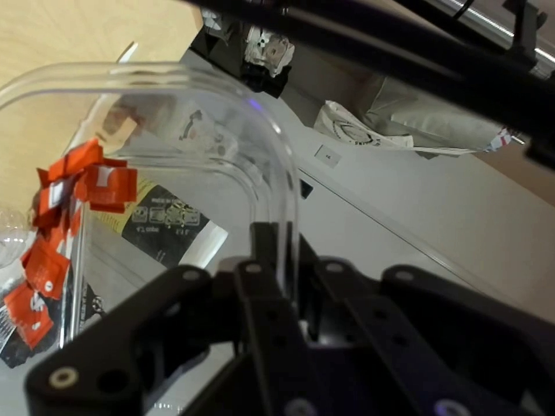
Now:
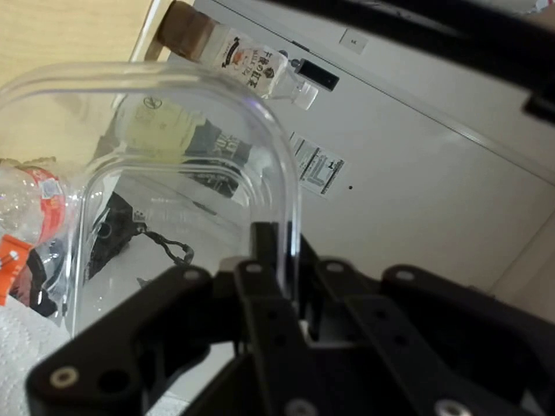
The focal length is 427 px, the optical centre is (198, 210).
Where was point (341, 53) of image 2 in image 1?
[316, 165]
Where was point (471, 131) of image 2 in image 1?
[436, 253]
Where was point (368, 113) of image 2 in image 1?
[338, 223]
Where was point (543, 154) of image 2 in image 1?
[504, 283]
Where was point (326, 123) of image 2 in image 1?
[298, 228]
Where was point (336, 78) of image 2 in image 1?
[310, 187]
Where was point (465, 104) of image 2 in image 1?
[430, 226]
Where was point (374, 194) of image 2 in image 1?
hidden
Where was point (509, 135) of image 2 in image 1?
[472, 261]
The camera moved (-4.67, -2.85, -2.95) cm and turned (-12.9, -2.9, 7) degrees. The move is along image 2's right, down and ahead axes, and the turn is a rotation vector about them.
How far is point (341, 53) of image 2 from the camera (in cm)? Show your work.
In image 1: (316, 165)
Lens distortion: small
Corrected for the turn = (316, 165) rotated by (12.9, 2.9, -7) degrees = (334, 45)
Parallax in y = 45 - 53 = -8 px, too small to triangulate
Depth by eye ≈ 214.0 cm
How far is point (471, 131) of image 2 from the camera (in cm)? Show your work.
In image 1: (436, 253)
Lens distortion: small
Corrected for the turn = (436, 253) rotated by (12.9, 2.9, -7) degrees = (466, 124)
Parallax in y = 124 - 131 = -7 px, too small to triangulate
Depth by eye ≈ 215.5 cm
